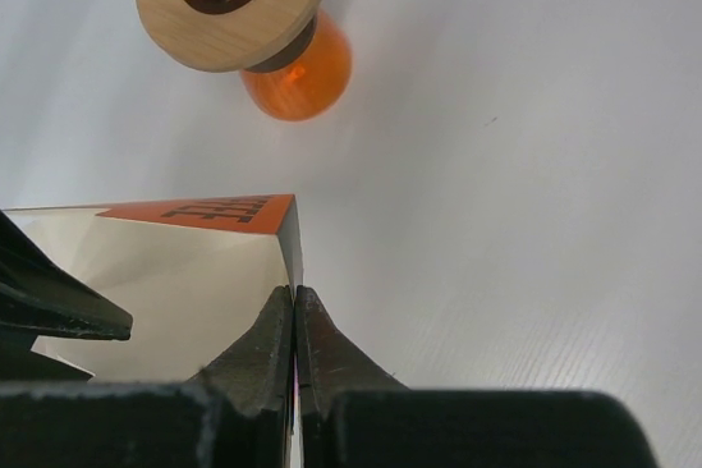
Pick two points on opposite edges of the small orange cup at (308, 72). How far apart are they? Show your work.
True span ~ 8.6 cm
Edge pixels: (261, 109), (348, 42)
Span in the image = sqrt((348 - 261)**2 + (109 - 42)**2) = 110 px
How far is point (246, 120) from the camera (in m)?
0.423
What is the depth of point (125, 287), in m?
0.231
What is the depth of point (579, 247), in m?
0.333
